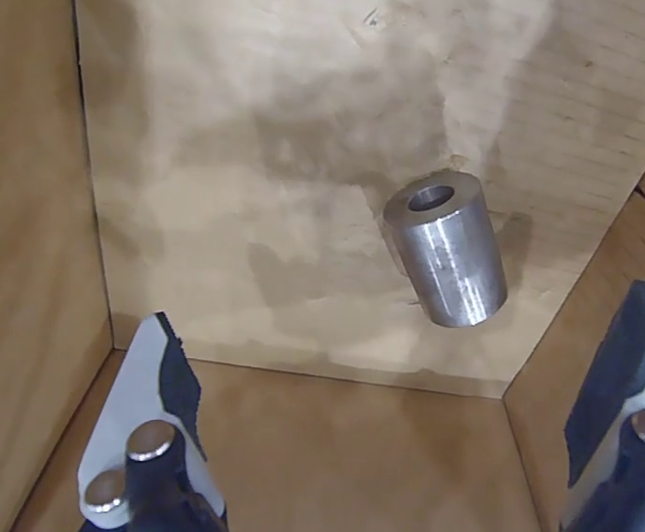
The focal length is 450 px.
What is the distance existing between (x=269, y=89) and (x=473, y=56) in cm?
7.7

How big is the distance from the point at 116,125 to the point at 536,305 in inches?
8.14

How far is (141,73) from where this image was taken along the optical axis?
6.92 inches

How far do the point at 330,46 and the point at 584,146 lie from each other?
0.364 feet

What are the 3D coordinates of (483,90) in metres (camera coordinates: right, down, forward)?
(0.060, -0.067, 0.166)

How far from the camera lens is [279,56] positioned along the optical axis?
0.167 m

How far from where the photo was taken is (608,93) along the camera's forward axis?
0.161 meters

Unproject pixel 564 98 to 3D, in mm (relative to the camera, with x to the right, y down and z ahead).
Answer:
(94, -66, 164)

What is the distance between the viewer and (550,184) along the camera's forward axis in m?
0.186

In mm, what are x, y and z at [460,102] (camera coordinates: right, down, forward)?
(52, -62, 170)

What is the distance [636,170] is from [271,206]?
163 millimetres

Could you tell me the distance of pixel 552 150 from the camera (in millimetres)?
177

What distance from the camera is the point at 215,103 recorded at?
17.9cm

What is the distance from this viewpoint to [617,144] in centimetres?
17.2

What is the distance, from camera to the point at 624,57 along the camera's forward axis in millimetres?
153

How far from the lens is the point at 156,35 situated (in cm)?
16.7
